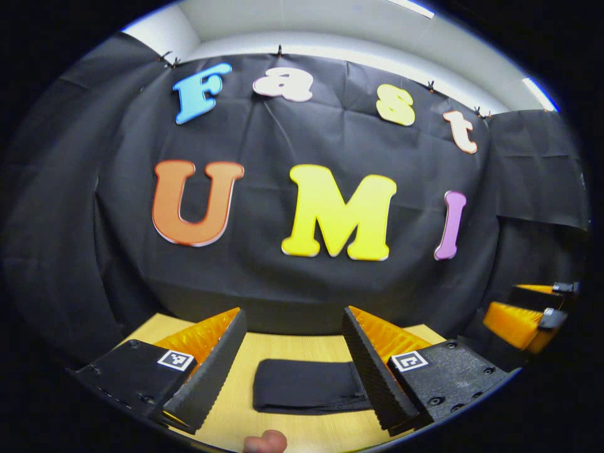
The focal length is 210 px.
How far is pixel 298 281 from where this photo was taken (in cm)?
59.2

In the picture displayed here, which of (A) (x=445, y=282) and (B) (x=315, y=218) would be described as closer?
(B) (x=315, y=218)

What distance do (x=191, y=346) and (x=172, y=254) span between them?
61.7 cm

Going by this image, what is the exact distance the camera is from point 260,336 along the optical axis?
599 mm

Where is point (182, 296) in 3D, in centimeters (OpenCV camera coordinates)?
(-40.5, 26.6, 55.8)

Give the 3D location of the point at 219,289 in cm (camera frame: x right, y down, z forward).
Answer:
(-26.1, 22.3, 56.7)

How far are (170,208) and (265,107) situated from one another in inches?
20.13

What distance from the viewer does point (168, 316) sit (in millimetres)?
581

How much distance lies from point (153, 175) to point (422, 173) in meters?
0.980

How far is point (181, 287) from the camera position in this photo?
553 mm

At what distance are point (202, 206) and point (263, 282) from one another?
33.4cm

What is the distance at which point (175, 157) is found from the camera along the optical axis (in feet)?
1.846

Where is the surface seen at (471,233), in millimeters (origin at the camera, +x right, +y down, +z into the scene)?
(758, 28, 663)

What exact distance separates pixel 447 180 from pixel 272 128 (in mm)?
700

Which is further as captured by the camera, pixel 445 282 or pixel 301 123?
pixel 445 282

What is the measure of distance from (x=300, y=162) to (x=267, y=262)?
1.186ft

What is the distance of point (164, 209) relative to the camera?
1.834 feet

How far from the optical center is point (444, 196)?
0.627 metres

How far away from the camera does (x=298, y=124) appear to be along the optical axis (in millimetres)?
591

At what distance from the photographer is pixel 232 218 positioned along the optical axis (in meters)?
0.586
